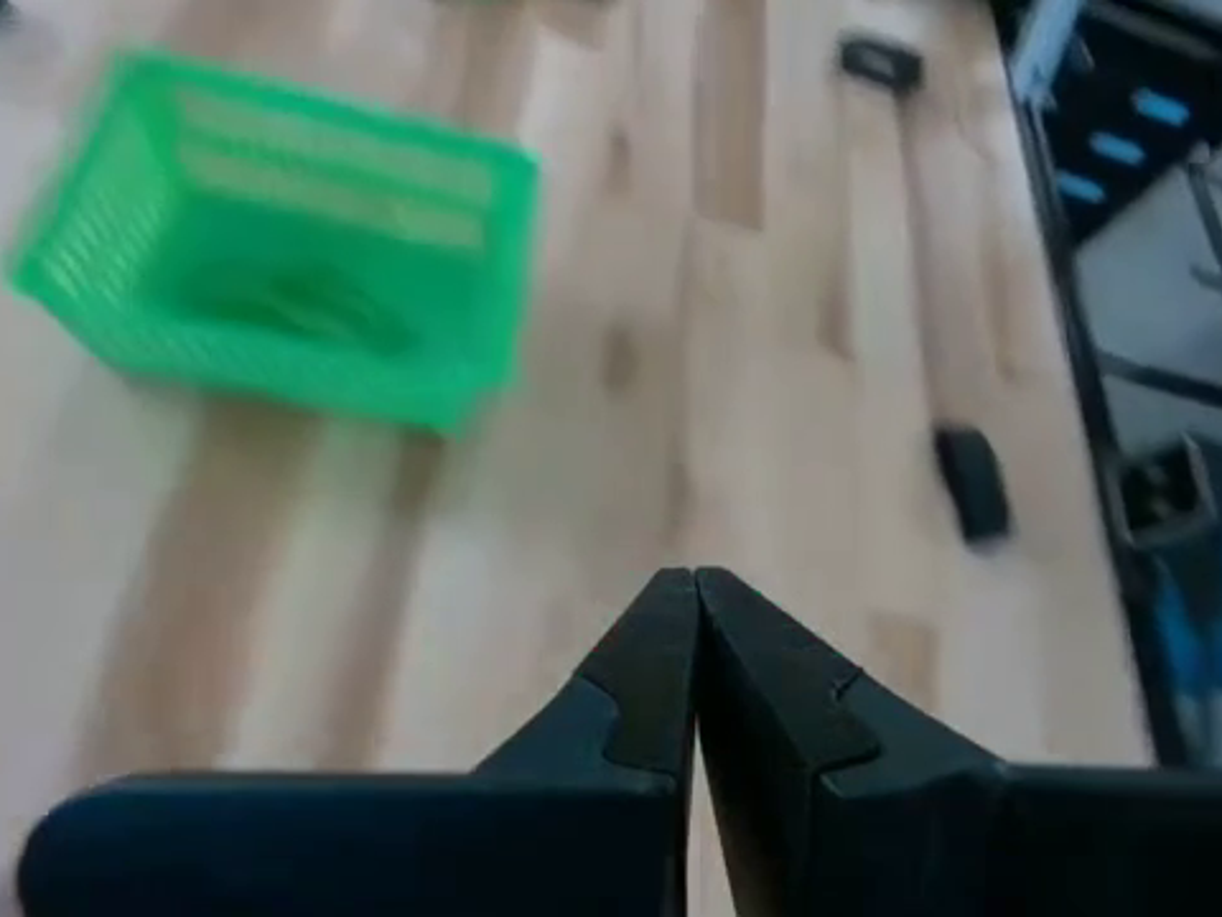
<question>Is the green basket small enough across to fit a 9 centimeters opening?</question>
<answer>No.</answer>
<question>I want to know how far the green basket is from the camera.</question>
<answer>Approximately 33.0 centimeters.</answer>
